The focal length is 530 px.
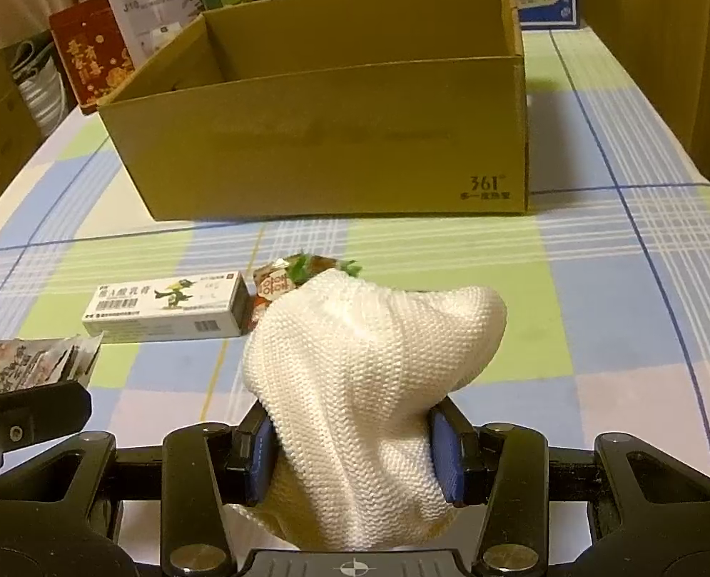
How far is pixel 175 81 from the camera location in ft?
1.591

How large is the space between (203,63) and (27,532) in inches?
22.23

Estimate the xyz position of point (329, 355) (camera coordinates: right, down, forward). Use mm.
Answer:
(-6, 15, 121)

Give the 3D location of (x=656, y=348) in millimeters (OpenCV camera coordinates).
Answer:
(184, 38, 289)

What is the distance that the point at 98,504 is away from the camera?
0.233 ft

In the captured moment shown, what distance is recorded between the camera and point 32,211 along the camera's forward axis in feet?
1.830

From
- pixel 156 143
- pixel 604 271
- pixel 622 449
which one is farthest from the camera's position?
pixel 156 143

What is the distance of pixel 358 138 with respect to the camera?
369 mm

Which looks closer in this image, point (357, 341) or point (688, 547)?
point (688, 547)

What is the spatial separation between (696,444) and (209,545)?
0.909ft

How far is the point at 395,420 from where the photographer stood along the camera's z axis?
0.397 ft

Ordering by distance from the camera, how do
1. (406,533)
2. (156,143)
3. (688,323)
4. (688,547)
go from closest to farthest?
(688,547)
(406,533)
(688,323)
(156,143)

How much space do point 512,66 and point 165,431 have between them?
31.8cm

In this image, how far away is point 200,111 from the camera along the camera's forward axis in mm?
375

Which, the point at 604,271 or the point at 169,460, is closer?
the point at 169,460

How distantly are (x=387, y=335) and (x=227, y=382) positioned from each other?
0.239 metres

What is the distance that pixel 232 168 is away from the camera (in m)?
0.413

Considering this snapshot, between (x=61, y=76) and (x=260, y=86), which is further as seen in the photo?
(x=61, y=76)

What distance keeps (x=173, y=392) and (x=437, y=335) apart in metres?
0.262

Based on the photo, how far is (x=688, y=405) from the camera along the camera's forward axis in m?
0.257

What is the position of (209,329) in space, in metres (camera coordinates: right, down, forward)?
(-0.101, 0.029, 0.361)

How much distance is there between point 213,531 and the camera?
0.064m

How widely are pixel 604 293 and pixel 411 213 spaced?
165mm
